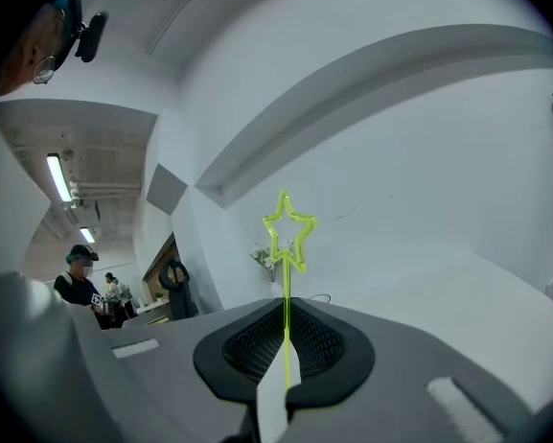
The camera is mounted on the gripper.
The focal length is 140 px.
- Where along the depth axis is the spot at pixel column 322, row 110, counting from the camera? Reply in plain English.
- Roughly 48.1 cm from the viewpoint.
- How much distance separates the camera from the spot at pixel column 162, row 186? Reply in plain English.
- Its depth is about 73.1 cm.
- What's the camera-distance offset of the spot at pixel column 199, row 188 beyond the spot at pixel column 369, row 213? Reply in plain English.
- 33.5 cm behind.
